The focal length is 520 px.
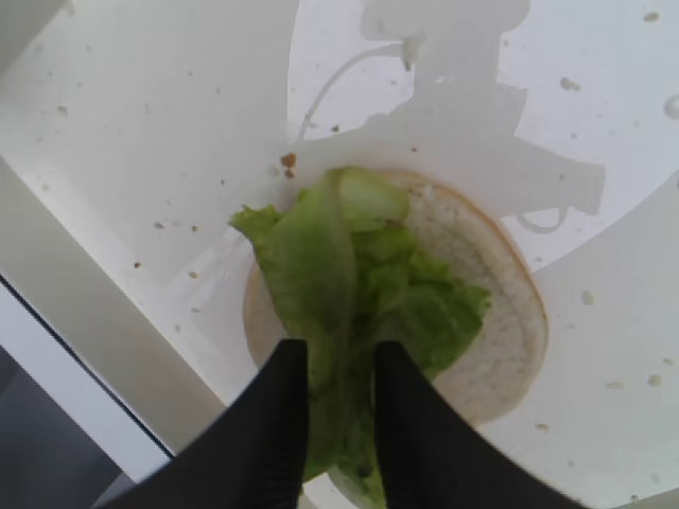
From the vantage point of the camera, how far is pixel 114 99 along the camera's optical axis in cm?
15.6

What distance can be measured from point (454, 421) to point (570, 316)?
0.290ft

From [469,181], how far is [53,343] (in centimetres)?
17.0

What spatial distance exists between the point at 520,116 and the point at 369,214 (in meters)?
0.049

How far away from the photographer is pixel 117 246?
0.177 meters

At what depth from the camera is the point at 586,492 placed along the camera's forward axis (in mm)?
181

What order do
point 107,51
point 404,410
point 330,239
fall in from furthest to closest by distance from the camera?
point 107,51 → point 330,239 → point 404,410

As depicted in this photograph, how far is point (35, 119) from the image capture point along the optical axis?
164 millimetres

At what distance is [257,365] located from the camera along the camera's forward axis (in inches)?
6.68

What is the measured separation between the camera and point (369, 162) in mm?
149

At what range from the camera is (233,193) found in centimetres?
16.0

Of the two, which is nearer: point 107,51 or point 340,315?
point 340,315

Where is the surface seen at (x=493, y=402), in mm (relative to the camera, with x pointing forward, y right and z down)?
(157, 46, 49)

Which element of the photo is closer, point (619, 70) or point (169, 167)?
point (619, 70)

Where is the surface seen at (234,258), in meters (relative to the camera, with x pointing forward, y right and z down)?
(0.170, -0.035, 0.006)

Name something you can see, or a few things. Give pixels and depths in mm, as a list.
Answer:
- lettuce (355,302): 126 mm

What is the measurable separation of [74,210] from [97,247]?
1.4cm

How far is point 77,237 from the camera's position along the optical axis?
178mm
